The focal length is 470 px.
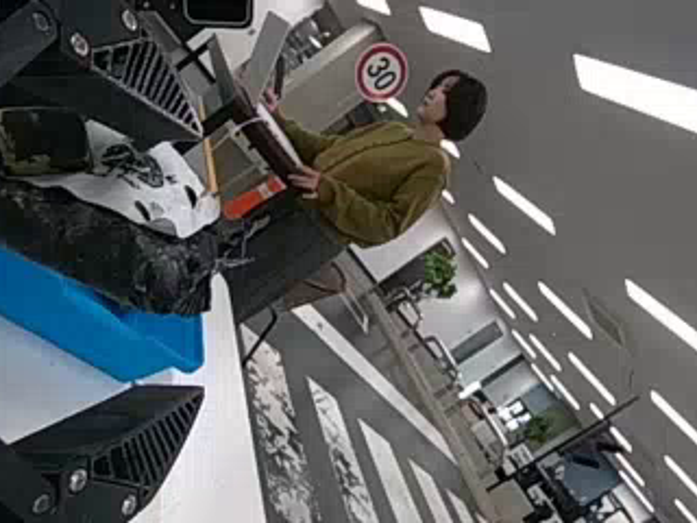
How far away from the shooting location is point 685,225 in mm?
3244

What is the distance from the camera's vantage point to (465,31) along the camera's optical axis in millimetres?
4598

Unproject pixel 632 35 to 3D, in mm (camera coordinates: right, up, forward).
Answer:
(1685, 1339, 2697)

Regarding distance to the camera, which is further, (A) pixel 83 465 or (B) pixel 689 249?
(B) pixel 689 249

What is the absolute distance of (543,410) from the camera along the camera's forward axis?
7.96m

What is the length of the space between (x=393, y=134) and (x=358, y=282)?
588.6 centimetres

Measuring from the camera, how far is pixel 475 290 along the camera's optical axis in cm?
834.0

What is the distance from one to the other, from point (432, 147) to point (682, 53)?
6.043 ft

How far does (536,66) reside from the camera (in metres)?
3.87

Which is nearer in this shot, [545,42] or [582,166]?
[545,42]

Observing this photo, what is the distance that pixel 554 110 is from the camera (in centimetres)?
400.8

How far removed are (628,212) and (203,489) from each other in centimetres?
425.3

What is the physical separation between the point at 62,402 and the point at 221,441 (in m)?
0.21

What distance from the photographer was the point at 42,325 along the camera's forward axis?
1.313 feet

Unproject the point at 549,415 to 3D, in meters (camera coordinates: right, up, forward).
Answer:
(3.445, -2.626, 7.905)

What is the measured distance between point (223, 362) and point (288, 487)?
1826mm

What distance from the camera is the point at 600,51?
9.902 feet

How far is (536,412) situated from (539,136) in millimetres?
5298

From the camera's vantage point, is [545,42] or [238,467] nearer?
[238,467]

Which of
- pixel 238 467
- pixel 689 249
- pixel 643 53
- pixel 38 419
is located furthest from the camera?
pixel 689 249

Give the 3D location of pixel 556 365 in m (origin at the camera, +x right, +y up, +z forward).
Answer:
(3.578, -1.779, 7.949)

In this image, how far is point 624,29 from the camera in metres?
2.73

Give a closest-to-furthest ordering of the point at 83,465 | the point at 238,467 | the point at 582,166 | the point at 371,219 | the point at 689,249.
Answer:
the point at 83,465, the point at 238,467, the point at 371,219, the point at 689,249, the point at 582,166
